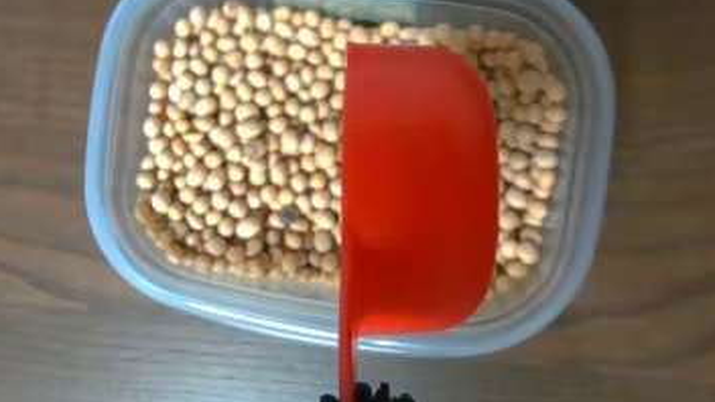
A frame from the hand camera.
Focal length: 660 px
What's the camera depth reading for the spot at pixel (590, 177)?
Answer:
198 millimetres
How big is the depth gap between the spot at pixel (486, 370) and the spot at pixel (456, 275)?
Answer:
154 millimetres
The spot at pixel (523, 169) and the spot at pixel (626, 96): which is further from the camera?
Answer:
The spot at pixel (626, 96)
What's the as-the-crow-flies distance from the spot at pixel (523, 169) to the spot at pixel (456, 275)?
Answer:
106 millimetres
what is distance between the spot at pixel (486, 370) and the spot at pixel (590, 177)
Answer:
105 millimetres
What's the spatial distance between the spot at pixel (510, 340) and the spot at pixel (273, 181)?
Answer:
94 millimetres
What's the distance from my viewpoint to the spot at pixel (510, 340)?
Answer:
201 millimetres
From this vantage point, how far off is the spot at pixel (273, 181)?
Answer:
228 millimetres
